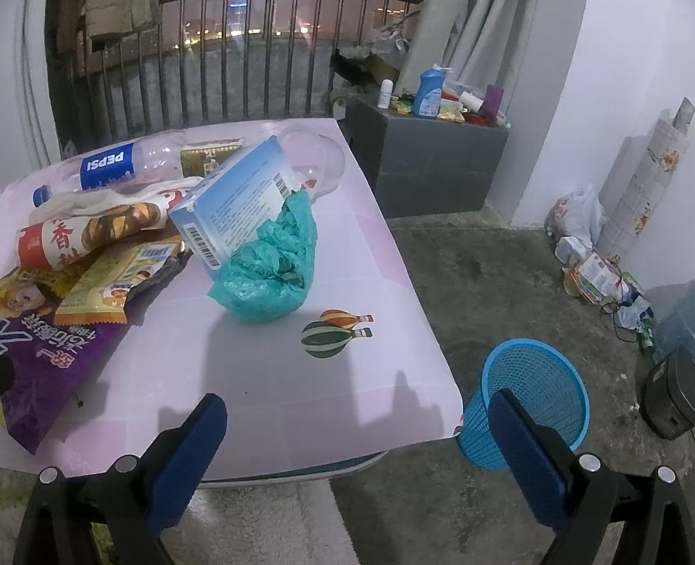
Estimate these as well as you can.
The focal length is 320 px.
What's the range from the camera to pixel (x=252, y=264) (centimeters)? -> 20 cm
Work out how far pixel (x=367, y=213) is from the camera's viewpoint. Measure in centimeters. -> 36 cm
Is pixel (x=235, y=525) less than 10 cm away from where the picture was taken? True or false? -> false
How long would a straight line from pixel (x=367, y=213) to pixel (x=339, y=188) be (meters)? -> 0.05 m
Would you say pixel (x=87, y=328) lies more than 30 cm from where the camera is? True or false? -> false
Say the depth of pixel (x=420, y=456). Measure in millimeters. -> 613 mm
